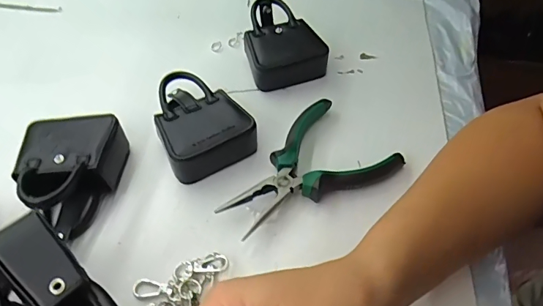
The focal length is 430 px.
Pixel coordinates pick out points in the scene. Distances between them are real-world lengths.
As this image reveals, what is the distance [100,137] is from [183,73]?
96 millimetres

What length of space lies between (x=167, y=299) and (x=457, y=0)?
478mm

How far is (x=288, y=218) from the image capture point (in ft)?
1.123

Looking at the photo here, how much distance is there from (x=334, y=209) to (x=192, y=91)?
0.170 m

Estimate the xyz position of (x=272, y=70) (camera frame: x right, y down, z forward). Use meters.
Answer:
(0.001, -0.080, 0.417)

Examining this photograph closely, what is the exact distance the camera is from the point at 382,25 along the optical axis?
541mm

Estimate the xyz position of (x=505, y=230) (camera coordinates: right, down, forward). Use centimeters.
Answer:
(15.6, 5.2, 28.7)

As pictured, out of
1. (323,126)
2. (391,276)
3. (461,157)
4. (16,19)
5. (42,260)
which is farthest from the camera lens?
(16,19)

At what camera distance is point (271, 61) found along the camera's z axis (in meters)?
0.413

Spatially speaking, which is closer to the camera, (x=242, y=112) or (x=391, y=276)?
(x=391, y=276)

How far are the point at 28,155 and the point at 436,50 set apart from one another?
1.368ft

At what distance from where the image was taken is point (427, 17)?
1.729ft

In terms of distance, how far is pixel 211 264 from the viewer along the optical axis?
312 millimetres

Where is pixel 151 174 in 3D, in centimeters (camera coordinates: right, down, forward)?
(-10.2, 1.8, 36.8)

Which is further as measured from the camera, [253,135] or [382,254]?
[253,135]

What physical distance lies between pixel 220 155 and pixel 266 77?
10.9cm

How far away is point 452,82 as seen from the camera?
17.30 inches

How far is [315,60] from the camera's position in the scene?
42.9cm

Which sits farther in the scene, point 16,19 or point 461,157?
point 16,19

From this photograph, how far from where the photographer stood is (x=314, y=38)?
442 mm

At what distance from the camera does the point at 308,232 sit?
0.342 m

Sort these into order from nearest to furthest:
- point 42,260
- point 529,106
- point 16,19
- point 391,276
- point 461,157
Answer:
point 391,276
point 42,260
point 461,157
point 529,106
point 16,19

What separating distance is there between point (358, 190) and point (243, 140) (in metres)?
0.105
